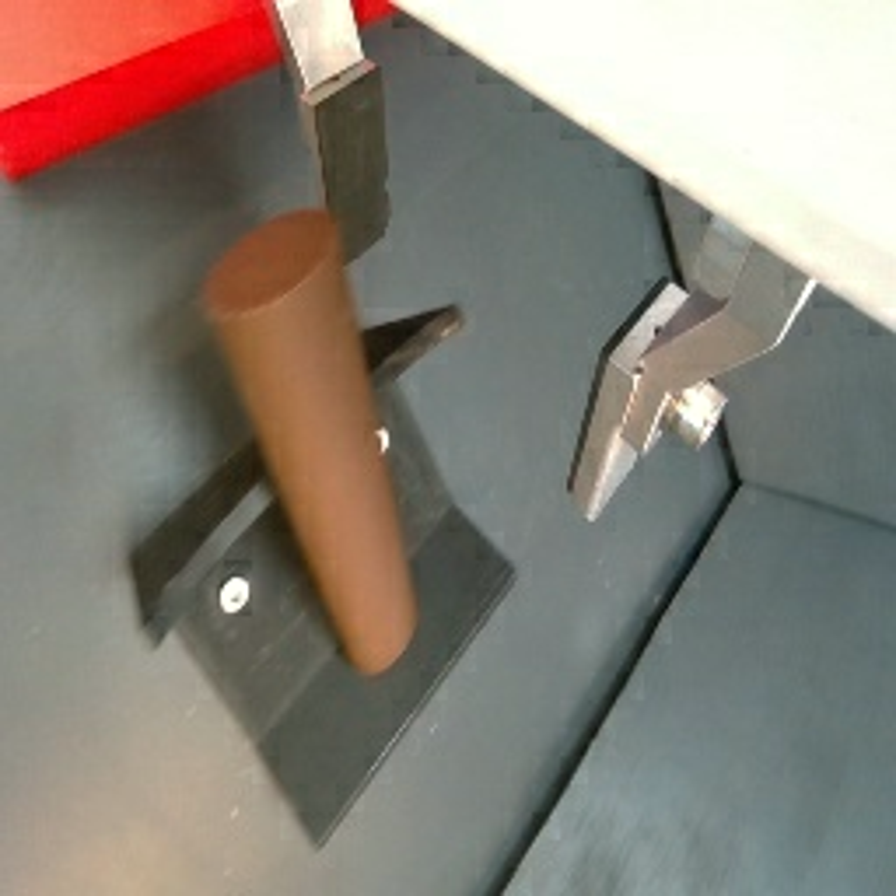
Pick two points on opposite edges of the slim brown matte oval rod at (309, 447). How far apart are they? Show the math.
Physical size ~ 14.4 cm
Edge pixels: (262, 226), (357, 668)
Size in pixels = sqrt((357 - 262)**2 + (668 - 226)**2) = 452 px
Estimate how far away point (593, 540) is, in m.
0.333
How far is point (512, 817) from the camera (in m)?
0.307
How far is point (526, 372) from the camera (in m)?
0.299
